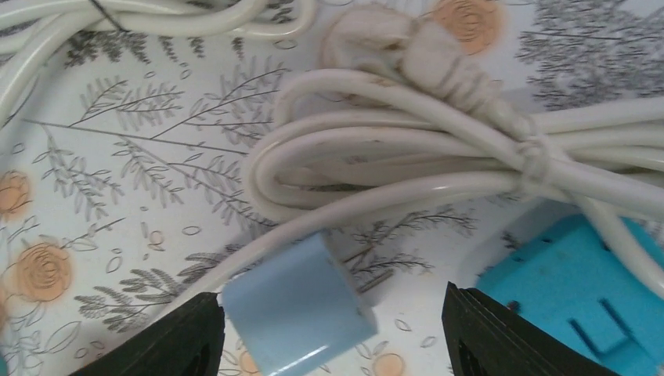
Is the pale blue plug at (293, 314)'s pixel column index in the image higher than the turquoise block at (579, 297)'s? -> no
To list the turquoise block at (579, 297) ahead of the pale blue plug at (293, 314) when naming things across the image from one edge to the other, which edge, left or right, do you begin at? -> right
